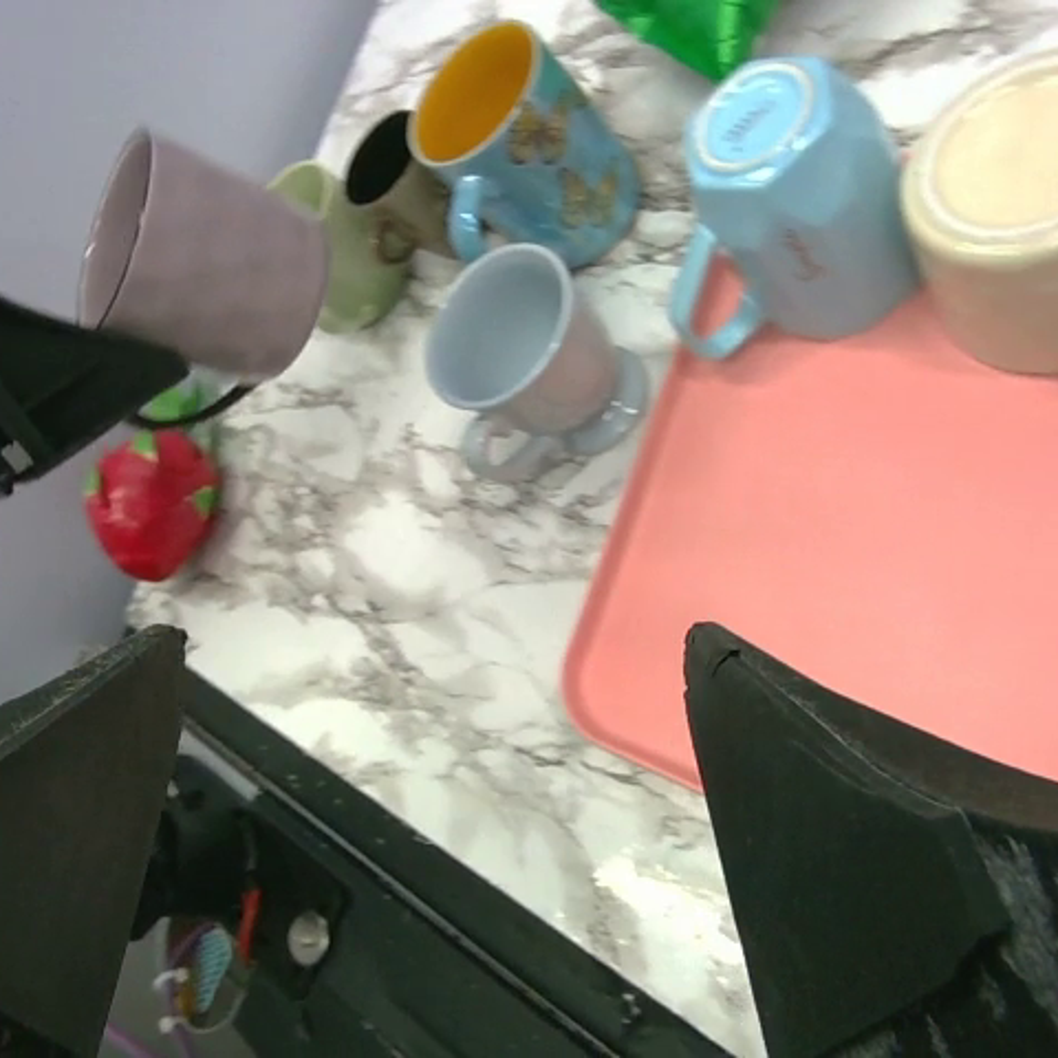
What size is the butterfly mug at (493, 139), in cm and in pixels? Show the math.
Actual span ≈ 13.3 cm
Opposite edges: (439, 69), (589, 263)
Span in the image = √((589 − 439)² + (263 − 69)²) = 245 px
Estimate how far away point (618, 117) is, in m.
0.536
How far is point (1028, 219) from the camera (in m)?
0.282
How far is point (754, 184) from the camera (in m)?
0.325
